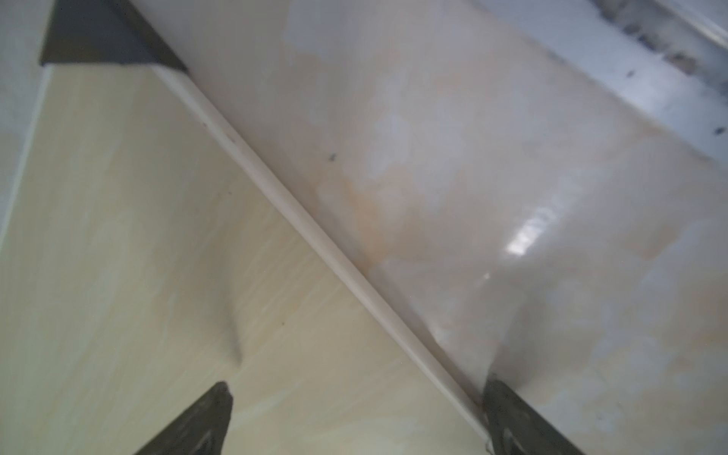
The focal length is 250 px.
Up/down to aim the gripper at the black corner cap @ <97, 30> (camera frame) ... up
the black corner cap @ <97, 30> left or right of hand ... left
